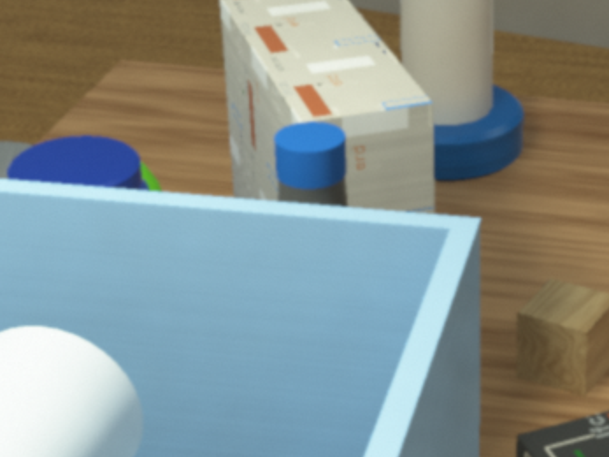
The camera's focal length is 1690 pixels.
lens-to-pixel (444, 25) distance (meters): 1.146
lens-to-pixel (139, 426) distance (meters): 0.631
pixel (444, 25) → pixel (139, 426) length (meters): 0.577
